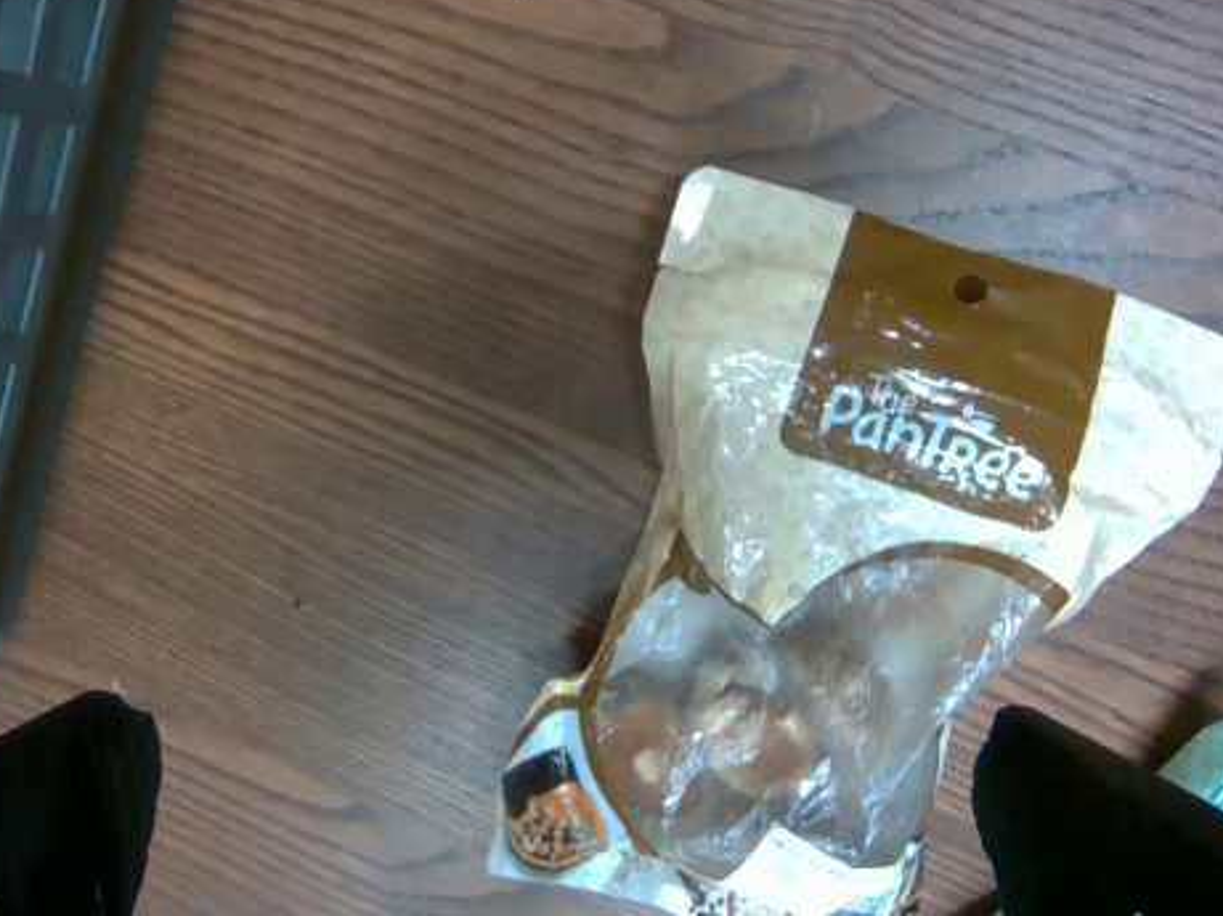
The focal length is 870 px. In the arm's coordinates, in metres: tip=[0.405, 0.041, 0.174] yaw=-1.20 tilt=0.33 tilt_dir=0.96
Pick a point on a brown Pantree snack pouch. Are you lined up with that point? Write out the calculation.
Brown Pantree snack pouch: at (945, 423)
Spot straight below the gripper: (658, 463)
Gap right in the image: about 0.072 m
Gap up in the image: about 0.018 m
Image right, in the arm's axes = (cos(yaw), sin(yaw)) = (cos(-1.20), sin(-1.20)) = (0.362, -0.932)
Image up, in the arm's axes = (-sin(yaw), cos(yaw)) = (0.932, 0.362)
Move = gap right * image right + gap up * image up = 0.072 * (0.362, -0.932) + 0.018 * (0.932, 0.362) = (0.043, -0.061) m
Target = tip + move = (0.405, 0.041) + (0.043, -0.061) = (0.448, -0.020) m
Distance to move = sqrt(0.043^2 + (-0.061)^2) = 0.075 m
Lined up (within 0.02 m)? 0.075 >= 0.02, so no
